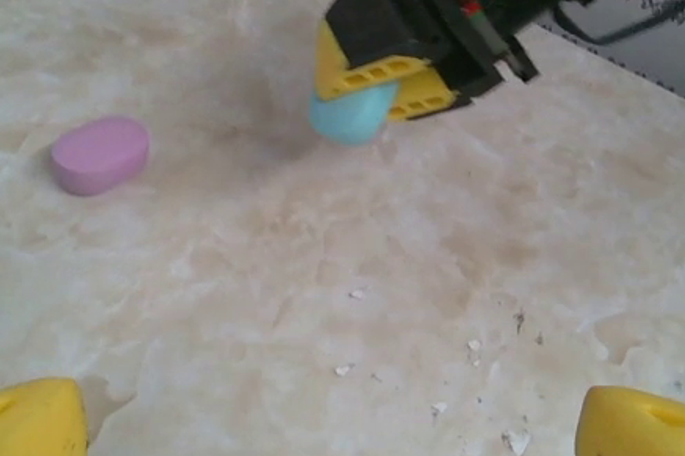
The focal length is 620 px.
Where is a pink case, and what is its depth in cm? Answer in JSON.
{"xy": [99, 154], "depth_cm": 36.8}
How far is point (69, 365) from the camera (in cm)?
29.8
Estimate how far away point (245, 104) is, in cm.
46.8
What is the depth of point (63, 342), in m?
0.31
